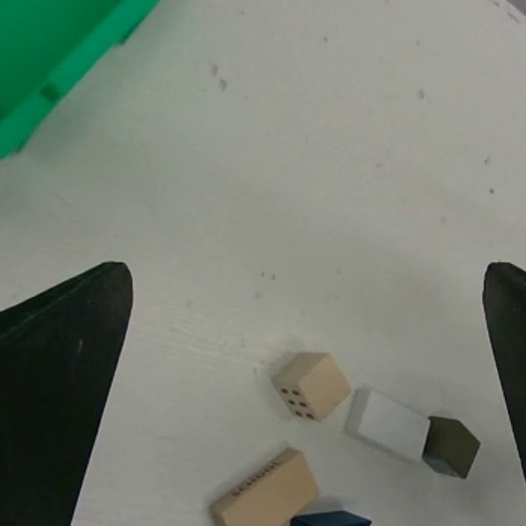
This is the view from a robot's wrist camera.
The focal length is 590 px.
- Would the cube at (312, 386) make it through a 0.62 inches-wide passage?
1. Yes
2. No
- 2. No
